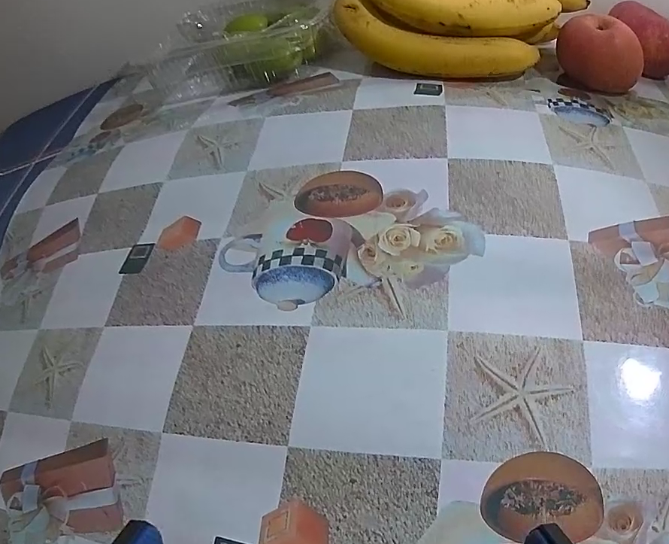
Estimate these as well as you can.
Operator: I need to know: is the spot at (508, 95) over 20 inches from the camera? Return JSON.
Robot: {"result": false}
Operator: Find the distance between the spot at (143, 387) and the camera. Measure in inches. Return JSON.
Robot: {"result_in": 8.9}
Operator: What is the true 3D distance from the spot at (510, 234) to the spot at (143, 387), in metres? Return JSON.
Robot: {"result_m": 0.214}
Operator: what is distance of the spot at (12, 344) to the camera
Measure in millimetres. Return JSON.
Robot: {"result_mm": 273}
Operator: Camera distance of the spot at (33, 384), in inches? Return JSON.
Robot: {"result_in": 9.7}
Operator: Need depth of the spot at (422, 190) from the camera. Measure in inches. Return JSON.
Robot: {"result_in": 10.7}
